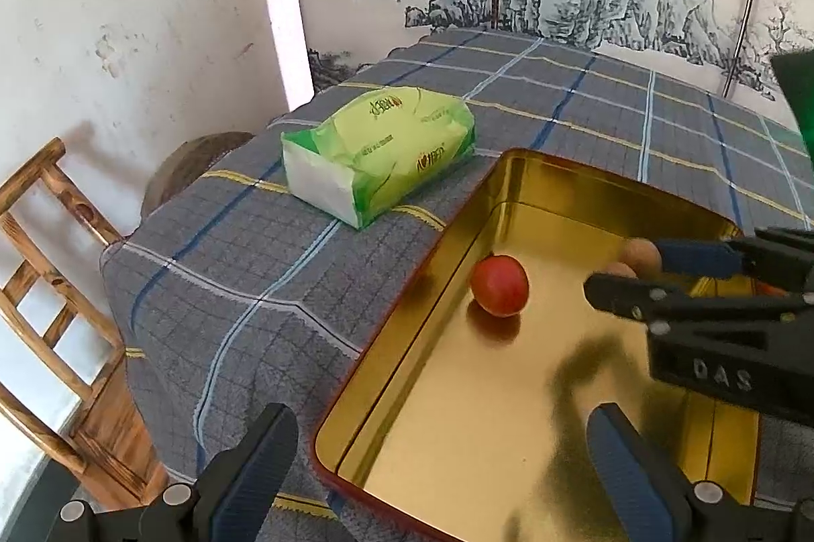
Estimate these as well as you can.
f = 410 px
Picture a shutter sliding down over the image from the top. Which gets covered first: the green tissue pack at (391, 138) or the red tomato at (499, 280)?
the green tissue pack
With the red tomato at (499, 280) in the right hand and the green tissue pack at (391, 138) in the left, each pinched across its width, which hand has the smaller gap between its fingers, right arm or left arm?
right arm
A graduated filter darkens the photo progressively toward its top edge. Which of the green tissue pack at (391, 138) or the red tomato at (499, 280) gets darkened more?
the green tissue pack
